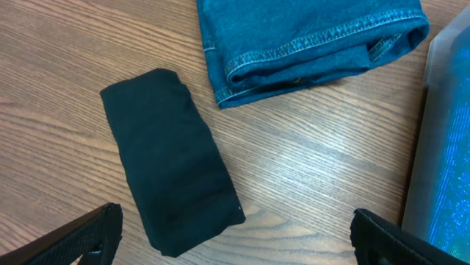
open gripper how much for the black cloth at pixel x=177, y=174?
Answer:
approximately 0.100 metres
